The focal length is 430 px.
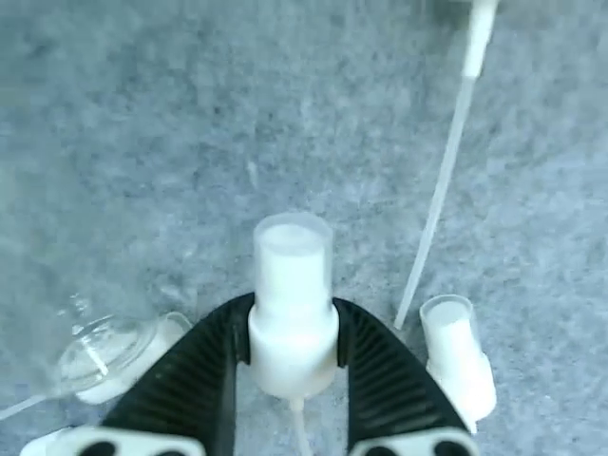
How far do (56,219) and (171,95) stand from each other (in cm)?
6.1

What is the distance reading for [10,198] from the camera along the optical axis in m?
0.142

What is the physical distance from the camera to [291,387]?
4.61 inches

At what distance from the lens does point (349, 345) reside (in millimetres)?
109

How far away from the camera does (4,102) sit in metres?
0.127

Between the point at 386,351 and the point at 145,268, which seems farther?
the point at 145,268

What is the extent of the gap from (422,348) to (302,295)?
0.077m

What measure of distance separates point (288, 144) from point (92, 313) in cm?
10.1

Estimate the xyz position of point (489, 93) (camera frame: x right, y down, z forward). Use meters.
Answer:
(0.050, -0.039, 0.123)

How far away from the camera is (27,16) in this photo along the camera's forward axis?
0.380ft

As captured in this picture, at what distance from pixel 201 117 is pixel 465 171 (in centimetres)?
8.2

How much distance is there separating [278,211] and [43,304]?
0.325 ft

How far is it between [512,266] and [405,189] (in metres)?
0.048

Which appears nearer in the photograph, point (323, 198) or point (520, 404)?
point (323, 198)

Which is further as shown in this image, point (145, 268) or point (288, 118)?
point (145, 268)

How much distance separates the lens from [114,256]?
15.1 cm

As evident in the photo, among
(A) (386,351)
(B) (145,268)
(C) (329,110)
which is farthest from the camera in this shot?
(B) (145,268)

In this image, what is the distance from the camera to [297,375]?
0.115 m

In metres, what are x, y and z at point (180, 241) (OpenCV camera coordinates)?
(-0.047, 0.005, 0.148)

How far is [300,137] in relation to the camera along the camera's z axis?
0.427 ft

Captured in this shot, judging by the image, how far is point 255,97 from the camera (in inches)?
4.91

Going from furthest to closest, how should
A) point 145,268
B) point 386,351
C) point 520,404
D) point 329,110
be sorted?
point 520,404 > point 145,268 > point 329,110 > point 386,351

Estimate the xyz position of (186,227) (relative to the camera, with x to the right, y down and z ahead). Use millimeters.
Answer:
(-44, 0, 145)
